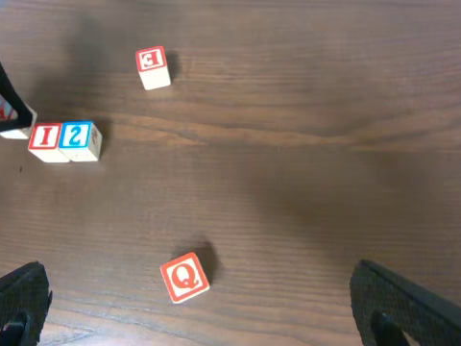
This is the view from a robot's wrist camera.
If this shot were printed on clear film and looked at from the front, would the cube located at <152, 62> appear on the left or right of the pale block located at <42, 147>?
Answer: right
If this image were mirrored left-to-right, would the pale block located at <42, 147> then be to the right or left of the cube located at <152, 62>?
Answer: right
